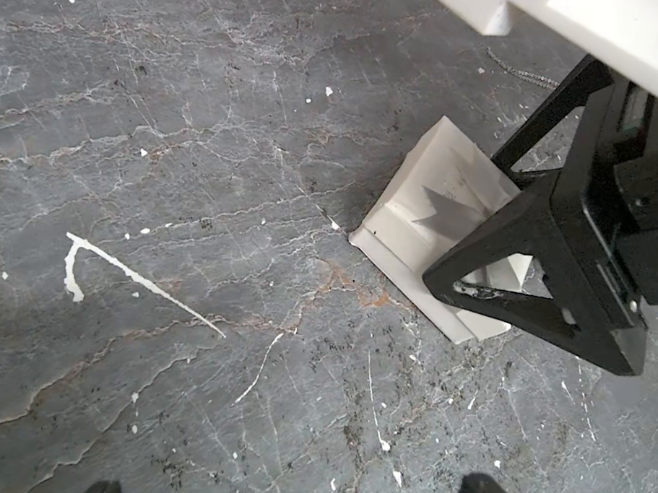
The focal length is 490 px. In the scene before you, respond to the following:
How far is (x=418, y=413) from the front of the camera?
0.720ft

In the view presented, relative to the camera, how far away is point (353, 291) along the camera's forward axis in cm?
22.7

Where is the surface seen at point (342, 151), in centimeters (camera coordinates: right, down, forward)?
(0.6, -4.8, 25.6)

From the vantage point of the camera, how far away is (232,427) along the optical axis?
0.178 m

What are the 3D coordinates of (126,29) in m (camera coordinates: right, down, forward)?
(-0.096, -0.096, 0.220)

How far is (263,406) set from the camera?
0.187 m

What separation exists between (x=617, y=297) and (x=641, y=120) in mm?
50

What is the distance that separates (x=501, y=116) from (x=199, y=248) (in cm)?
23.6

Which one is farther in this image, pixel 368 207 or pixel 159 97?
pixel 368 207

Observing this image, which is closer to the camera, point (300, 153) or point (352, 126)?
point (300, 153)

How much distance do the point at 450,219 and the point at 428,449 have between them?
0.309 ft

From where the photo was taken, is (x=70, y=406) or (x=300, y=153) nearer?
(x=70, y=406)

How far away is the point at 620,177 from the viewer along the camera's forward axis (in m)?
0.144

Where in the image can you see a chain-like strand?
(524, 75)

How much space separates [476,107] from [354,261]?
0.519 ft

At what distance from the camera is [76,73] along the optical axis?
199mm

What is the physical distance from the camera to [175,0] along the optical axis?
0.240 meters

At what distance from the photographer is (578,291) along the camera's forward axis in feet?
0.515
